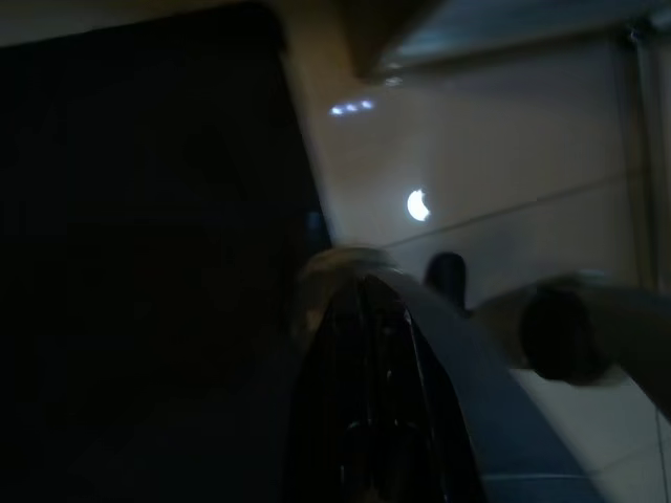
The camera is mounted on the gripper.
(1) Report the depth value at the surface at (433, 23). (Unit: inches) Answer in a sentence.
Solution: The surface at (433, 23) sits 17.7 in from the camera.
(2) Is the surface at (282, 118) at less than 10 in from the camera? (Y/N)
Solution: N
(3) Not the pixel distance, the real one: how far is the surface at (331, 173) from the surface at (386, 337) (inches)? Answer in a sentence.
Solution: The surface at (386, 337) lies at a distance from the surface at (331, 173) of about 22.6 in.
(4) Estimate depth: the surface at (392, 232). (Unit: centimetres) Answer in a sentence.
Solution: The camera sees the surface at (392, 232) at a depth of 66.6 cm.
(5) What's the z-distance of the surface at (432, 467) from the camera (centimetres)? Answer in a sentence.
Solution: Relative to the camera, the surface at (432, 467) sits at a depth of 6.4 cm.
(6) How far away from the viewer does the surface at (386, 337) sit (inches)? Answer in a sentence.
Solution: The surface at (386, 337) sits 3.3 in from the camera.
